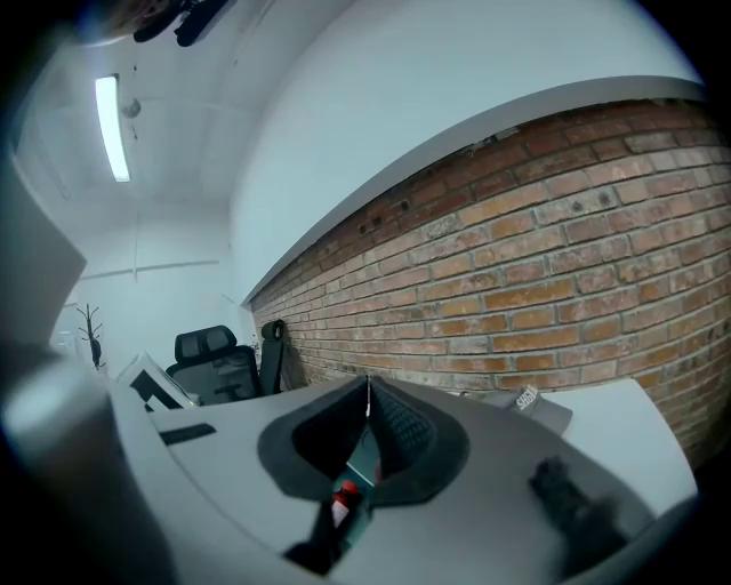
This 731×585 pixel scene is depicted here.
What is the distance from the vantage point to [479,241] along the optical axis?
40.0cm

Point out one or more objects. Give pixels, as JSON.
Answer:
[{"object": "small bottle", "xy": [342, 498]}]

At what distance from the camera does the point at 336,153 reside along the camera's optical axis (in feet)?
1.638

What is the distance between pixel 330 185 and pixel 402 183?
24.5 centimetres

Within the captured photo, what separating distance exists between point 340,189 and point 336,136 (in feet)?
0.741

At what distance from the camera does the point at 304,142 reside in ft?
2.050

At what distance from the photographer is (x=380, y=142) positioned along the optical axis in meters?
0.384

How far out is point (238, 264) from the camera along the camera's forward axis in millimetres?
1870

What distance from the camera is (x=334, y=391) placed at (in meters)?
0.079

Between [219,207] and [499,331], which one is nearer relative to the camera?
[499,331]

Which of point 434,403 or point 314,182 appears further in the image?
point 314,182

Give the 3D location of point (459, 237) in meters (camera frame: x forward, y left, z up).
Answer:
(0.432, -0.252, 0.153)

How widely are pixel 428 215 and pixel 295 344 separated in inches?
49.11

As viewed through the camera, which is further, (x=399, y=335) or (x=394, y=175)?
(x=399, y=335)

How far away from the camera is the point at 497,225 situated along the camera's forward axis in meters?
0.363

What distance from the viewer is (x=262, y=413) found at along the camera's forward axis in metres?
0.054

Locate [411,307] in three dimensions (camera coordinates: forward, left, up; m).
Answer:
(0.561, -0.144, -0.051)

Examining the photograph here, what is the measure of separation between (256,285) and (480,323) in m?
1.535
